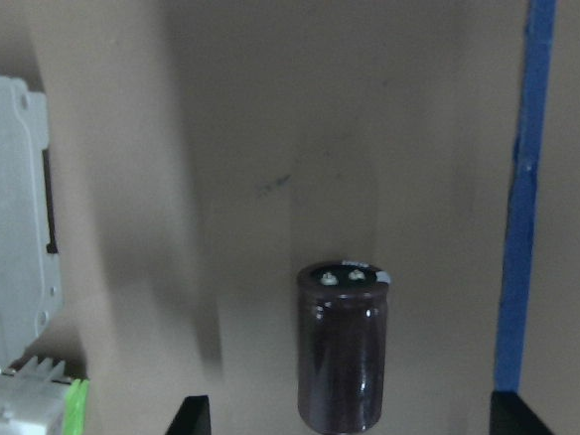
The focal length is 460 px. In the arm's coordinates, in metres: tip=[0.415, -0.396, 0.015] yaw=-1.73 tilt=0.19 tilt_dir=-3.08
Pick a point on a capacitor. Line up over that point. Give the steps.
Capacitor: pixel (342, 293)
Where the gripper would land: (346, 404)
Error right in the picture ≈ -0.003 m
Error up in the picture ≈ 0.046 m
Picture right, in the arm's axes = (cos(yaw), sin(yaw)) = (cos(-1.73), sin(-1.73)) = (-0.159, -0.987)
Picture up, in the arm's axes = (-sin(yaw), cos(yaw)) = (0.987, -0.159)
Move = error right × picture right + error up × picture up = -0.003 × (-0.159, -0.987) + 0.046 × (0.987, -0.159) = (0.046, -0.004) m
Target = tip + move = (0.415, -0.396) + (0.046, -0.004) = (0.461, -0.400) m
Length of the move = √(0.046² + (-0.004)²) = 0.046 m
Already lined up (within 0.02 m)? 0.046 ≥ 0.02, so no
